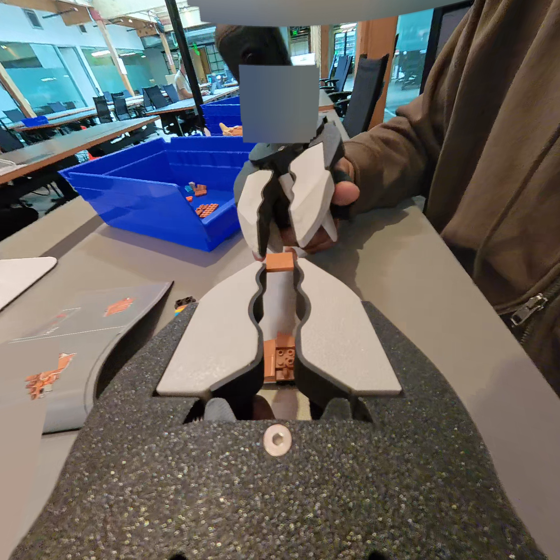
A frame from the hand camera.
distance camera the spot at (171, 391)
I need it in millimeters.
Approximately 63 mm.

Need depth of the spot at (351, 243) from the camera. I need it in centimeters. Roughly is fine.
Approximately 31 cm.

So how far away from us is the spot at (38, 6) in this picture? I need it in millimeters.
Its depth is about 4550 mm.

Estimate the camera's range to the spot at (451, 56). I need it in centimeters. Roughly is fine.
26 cm.

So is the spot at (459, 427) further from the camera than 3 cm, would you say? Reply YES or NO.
YES

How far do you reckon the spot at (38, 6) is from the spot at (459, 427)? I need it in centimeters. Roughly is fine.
Close to 842 cm.

